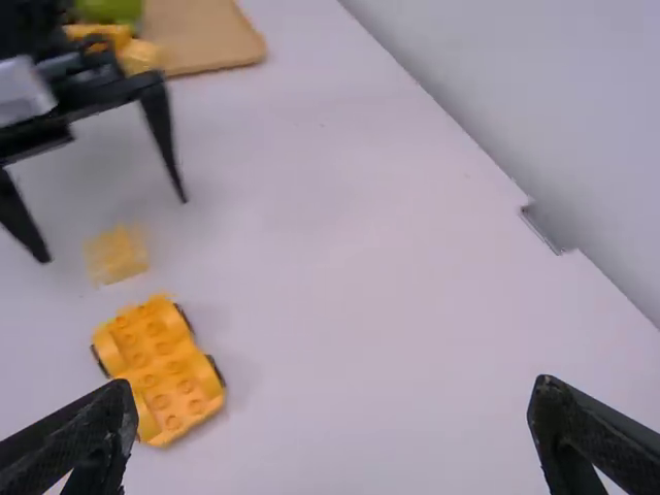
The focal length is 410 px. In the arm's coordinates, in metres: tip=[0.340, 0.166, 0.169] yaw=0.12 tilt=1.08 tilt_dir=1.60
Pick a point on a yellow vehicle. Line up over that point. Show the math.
Yellow vehicle: pixel (145, 345)
Spot straight below the gripper: (285, 487)
Offset right in the picture ≈ -0.102 m
Offset up in the picture ≈ 0.082 m
Picture right, in the arm's axes = (cos(yaw), sin(yaw)) = (cos(0.12), sin(0.12)) = (0.993, 0.120)
Picture up, in the arm's axes = (-sin(yaw), cos(yaw)) = (-0.120, 0.993)
Move = offset right · picture right + offset up · picture up = -0.102 · (0.993, 0.120) + 0.082 · (-0.120, 0.993) = (-0.111, 0.069) m
Target = tip + move = (0.340, 0.166) + (-0.111, 0.069) = (0.229, 0.235) m
Length of the move = √((-0.111)² + 0.069²) = 0.131 m
Lined up to begin with (within 0.02 m)? 0.131 ≥ 0.02, so no
